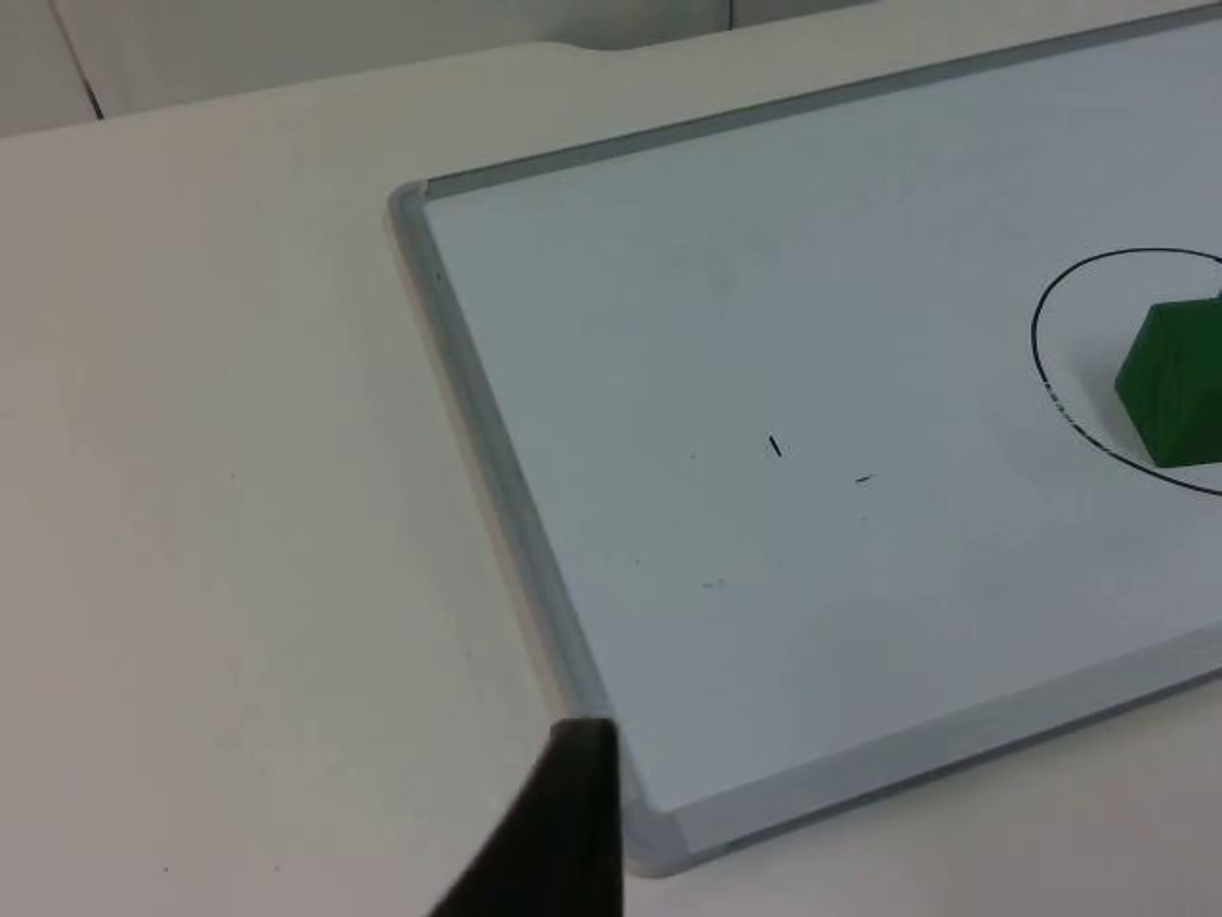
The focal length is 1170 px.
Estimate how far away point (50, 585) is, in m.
0.461
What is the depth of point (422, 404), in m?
0.522
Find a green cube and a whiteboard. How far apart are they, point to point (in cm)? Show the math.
Green cube: pixel (1169, 383), depth ≈ 47.9 cm
Whiteboard: pixel (829, 553), depth ≈ 46.2 cm
Difference across the image ≈ 15.6 cm
Depth difference = 47.9 - 46.2 = 1.7 cm
Straight-line distance = sqrt(difference across the image^2 + depth difference^2) = sqrt(15.6^2 + 1.7^2) = 15.7 cm
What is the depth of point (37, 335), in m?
0.554
